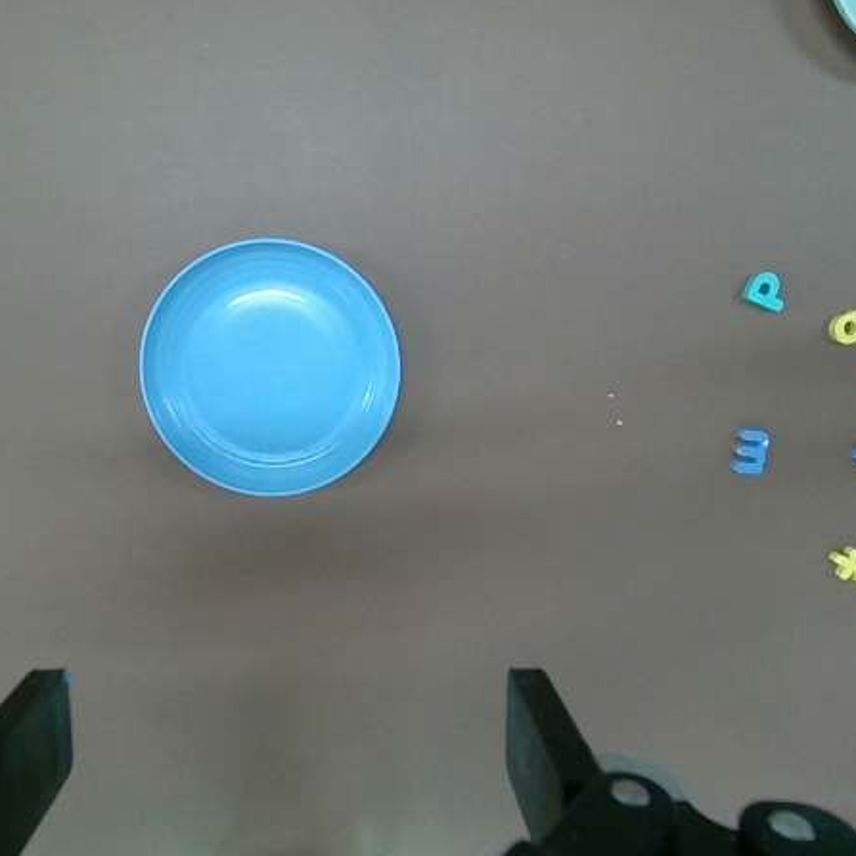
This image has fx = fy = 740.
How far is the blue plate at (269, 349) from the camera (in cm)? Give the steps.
Real span ~ 19.7 cm
Edges: (140, 367), (399, 367)
Span in pixels = 399 - 140 = 259 px
Distance from the camera = focal length * real span / span in pixels = 740 * 19.7 / 259 = 56.3 cm
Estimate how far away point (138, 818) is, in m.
0.664
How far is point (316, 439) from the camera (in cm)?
59.1
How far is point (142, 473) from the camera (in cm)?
60.2
